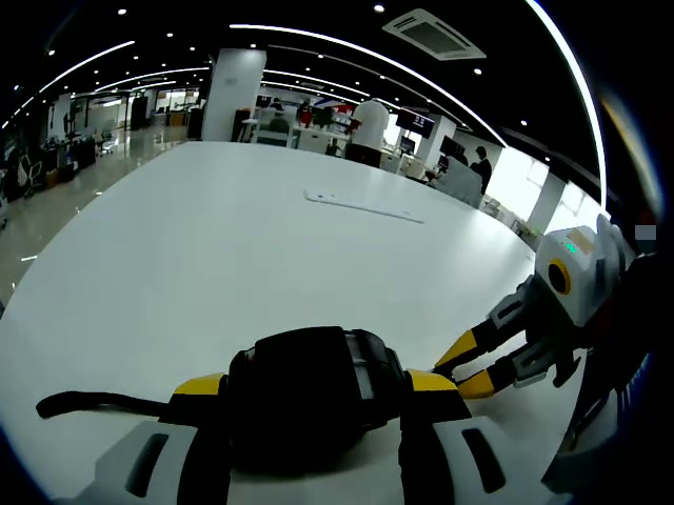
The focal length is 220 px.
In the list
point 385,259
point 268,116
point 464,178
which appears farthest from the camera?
point 268,116

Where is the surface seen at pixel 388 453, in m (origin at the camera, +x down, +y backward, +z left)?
(0.129, -0.112, -0.042)

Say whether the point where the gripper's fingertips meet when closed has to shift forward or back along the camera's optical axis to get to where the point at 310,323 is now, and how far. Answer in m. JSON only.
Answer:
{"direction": "forward", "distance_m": 0.074}

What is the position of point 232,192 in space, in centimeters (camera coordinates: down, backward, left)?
(-13.6, -35.9, 17.0)

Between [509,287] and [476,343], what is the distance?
1.158ft

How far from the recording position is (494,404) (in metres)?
0.151

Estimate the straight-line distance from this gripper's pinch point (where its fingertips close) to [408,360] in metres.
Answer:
0.100

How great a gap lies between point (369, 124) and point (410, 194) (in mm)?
2087

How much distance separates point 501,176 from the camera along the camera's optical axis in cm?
425.5

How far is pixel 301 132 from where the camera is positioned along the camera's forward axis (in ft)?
9.321

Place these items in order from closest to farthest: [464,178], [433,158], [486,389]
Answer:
[486,389] → [464,178] → [433,158]

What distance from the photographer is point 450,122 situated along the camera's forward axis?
4.996 meters

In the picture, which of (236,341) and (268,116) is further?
(268,116)

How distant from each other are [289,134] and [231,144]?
212.5 centimetres

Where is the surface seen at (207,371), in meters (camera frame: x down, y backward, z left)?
(0.073, -0.130, 0.084)

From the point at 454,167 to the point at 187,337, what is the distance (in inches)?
78.01

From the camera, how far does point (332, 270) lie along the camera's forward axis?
0.256 metres

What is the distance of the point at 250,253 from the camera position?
24.2 centimetres

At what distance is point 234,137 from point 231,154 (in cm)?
450.4

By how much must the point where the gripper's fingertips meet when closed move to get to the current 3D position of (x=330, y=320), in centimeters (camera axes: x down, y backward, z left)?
(-1.2, -8.3, 0.1)

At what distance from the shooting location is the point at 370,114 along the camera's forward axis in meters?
2.166

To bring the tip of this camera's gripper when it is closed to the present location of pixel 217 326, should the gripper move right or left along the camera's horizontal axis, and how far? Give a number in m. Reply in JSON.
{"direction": "left", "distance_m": 0.091}

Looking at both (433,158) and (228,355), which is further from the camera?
(433,158)

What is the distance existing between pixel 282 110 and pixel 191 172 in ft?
8.600

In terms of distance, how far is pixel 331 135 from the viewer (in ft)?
9.226

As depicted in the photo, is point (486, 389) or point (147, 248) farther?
point (147, 248)

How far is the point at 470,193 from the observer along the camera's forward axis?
154.7cm
